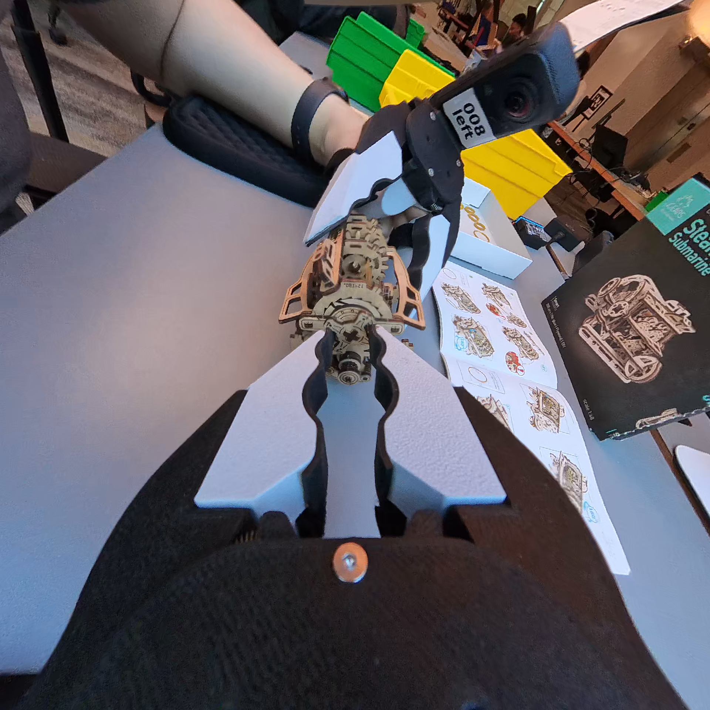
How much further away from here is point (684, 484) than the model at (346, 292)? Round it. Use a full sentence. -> Depth-wise, point (684, 484) exceeds the model at (346, 292) by 17 centimeters.
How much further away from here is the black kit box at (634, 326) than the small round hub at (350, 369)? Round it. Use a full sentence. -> Depth-wise, the black kit box at (634, 326) exceeds the small round hub at (350, 369) by 12 centimeters.
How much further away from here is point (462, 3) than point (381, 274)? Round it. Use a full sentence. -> Depth-wise, point (462, 3) exceeds point (381, 274) by 445 centimeters.
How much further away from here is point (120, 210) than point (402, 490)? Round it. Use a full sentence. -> Depth-wise, point (120, 210) exceeds point (402, 490) by 14 centimeters.
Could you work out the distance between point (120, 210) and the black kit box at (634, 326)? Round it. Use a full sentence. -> Taking depth into account, point (120, 210) and the black kit box at (634, 326) are 44 centimeters apart.
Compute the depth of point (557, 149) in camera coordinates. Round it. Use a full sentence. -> In camera coordinates, point (557, 149) has a depth of 243 centimeters.
